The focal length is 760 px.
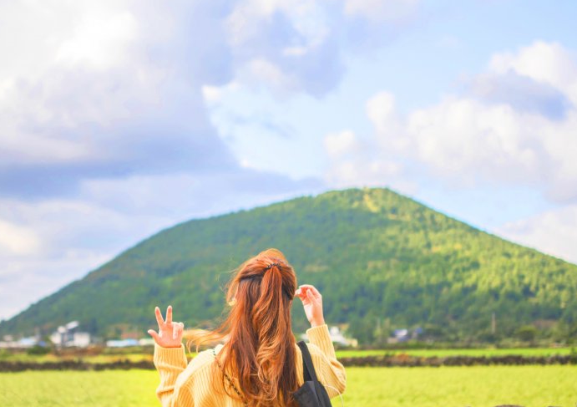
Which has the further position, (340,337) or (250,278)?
(340,337)

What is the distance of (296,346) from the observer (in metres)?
3.81

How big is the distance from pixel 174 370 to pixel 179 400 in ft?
0.54

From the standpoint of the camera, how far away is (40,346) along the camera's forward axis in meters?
45.8

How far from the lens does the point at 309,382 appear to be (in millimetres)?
3619

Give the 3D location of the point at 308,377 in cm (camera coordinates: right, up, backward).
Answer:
(10, -87, -375)

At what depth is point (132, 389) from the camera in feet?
73.0

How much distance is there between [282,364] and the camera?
11.7ft

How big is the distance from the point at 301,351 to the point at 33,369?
114ft

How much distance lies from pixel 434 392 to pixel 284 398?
15528mm

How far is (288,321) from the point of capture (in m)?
3.73

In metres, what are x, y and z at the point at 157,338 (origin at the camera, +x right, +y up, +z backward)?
(-0.68, -0.71, -3.89)

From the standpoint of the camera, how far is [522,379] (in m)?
22.6

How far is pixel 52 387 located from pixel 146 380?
14.4ft

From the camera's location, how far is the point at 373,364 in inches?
1433

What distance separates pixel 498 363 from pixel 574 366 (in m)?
6.57

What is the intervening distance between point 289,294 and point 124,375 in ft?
91.8

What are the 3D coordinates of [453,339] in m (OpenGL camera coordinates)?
(12.84, -10.67, -59.69)

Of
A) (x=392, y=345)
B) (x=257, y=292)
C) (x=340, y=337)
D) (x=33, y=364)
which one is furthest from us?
(x=340, y=337)

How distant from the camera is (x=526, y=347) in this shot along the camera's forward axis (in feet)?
150

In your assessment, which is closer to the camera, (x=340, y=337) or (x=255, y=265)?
(x=255, y=265)

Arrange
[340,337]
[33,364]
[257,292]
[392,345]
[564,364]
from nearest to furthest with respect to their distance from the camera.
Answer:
[257,292], [564,364], [33,364], [392,345], [340,337]

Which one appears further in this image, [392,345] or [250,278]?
[392,345]
